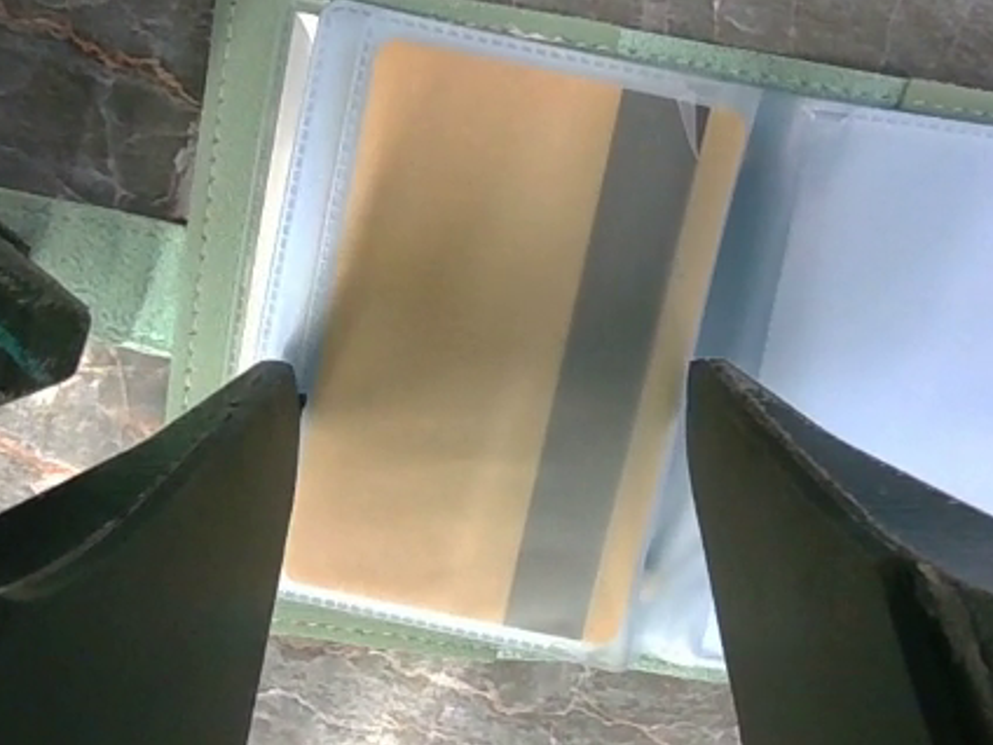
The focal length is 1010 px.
From the tips of the fingers, how far is it to the sage-green bifold card holder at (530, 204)? Answer in inches.
1 inch
